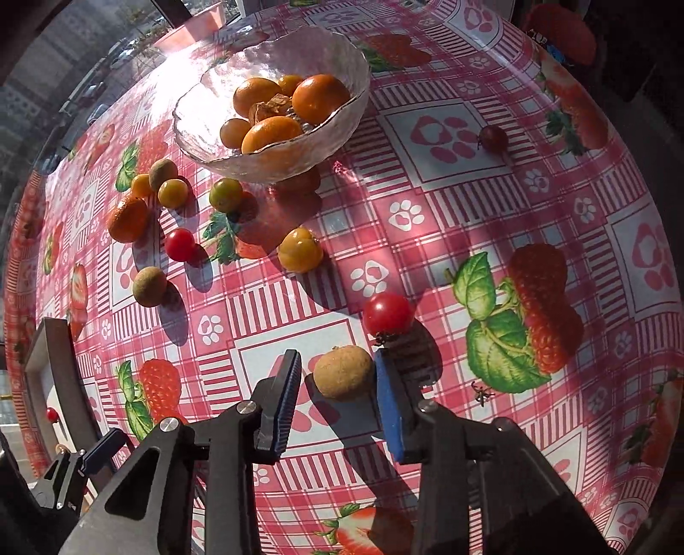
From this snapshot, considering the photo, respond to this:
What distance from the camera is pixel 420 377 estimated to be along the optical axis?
4.80 inches

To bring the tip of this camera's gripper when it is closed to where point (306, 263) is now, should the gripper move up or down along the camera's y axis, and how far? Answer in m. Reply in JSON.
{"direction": "up", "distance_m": 0.050}

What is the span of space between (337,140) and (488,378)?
14.4 centimetres

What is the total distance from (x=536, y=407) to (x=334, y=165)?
188mm

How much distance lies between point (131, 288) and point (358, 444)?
0.199 metres

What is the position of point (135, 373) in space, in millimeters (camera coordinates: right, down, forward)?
(-154, 63, 153)

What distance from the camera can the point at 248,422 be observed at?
71 mm

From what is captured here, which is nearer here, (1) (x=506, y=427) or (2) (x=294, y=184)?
(1) (x=506, y=427)

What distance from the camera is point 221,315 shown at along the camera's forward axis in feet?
0.475

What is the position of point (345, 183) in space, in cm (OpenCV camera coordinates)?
(0.6, -6.3, 14.4)

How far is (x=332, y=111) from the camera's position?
126 millimetres

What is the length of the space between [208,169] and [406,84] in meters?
0.156

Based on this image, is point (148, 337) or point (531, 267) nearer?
point (531, 267)

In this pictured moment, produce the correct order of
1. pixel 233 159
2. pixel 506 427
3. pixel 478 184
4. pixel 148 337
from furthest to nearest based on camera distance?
pixel 148 337
pixel 478 184
pixel 233 159
pixel 506 427

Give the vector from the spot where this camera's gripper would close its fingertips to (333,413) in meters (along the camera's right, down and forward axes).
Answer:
(-0.002, 0.027, -0.003)

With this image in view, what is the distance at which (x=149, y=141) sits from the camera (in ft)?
0.631

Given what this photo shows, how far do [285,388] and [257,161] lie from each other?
0.324ft

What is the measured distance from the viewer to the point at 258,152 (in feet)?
0.324

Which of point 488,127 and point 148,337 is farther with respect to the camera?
point 148,337

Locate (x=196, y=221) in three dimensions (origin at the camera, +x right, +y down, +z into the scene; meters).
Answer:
(-0.096, -0.049, 0.159)

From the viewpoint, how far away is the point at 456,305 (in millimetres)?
124

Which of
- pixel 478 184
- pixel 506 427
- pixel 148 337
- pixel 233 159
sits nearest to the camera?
pixel 506 427

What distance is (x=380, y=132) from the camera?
0.480 feet

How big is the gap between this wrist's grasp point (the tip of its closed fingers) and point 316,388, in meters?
0.018

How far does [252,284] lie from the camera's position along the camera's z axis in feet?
0.475

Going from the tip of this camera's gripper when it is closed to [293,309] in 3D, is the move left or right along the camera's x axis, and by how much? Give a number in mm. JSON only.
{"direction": "left", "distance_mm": 23}

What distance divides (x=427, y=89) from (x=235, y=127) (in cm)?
14.3
